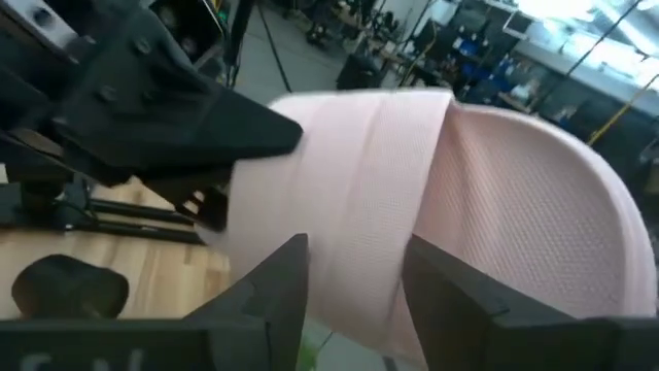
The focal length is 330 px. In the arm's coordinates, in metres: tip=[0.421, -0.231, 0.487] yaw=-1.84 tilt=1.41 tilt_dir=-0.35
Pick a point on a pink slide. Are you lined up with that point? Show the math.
Pink slide: at (410, 163)
Spot straight below the gripper: (358, 245)
Error right in the image ≈ 0.001 m
Error up in the image ≈ 0.003 m
Image right, in the arm's axes = (cos(yaw), sin(yaw)) = (cos(-1.84), sin(-1.84)) = (-0.266, -0.964)
Image up, in the arm's axes = (-sin(yaw), cos(yaw)) = (0.964, -0.266)
Move = error right × image right + error up × image up = 0.001 × (-0.266, -0.964) + 0.003 × (0.964, -0.266) = (0.003, -0.002) m
Goal = tip + move = (0.421, -0.231) + (0.003, -0.002) = (0.424, -0.233) m
Distance to move = √(0.003² + (-0.002)²) = 0.004 m
Lined up (within 0.02 m)? 0.004 < 0.02, so yes
